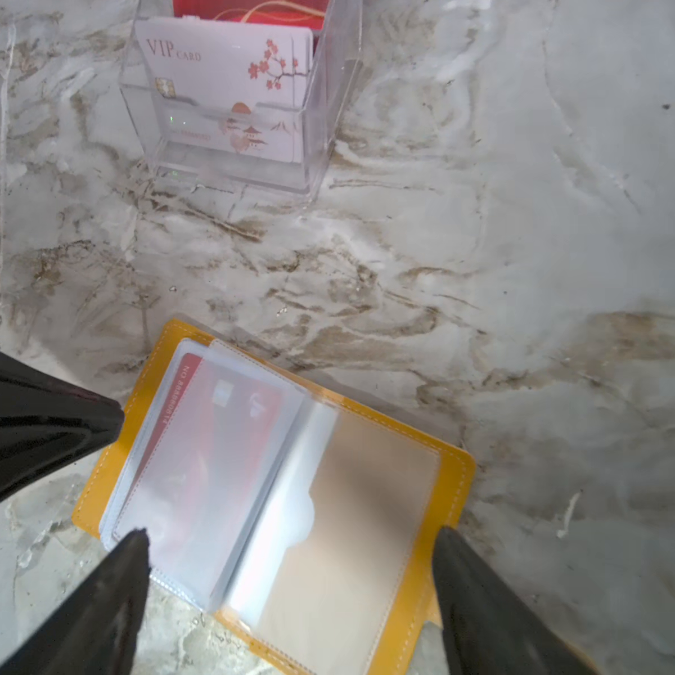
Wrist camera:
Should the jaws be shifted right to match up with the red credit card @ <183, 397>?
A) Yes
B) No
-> B) No
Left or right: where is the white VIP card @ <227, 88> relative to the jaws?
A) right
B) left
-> B) left
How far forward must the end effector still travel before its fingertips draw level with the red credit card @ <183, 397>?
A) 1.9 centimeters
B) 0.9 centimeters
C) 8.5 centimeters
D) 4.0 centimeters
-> C) 8.5 centimeters
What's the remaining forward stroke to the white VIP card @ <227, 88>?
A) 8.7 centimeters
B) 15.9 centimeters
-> B) 15.9 centimeters
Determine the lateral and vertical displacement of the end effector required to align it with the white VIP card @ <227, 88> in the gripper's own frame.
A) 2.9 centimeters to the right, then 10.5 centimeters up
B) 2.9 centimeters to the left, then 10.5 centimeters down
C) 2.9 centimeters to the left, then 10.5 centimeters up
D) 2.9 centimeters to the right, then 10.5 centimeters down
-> C) 2.9 centimeters to the left, then 10.5 centimeters up
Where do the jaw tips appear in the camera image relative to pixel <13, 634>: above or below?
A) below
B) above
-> B) above
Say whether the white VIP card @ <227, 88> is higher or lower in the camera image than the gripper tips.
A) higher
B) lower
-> A) higher
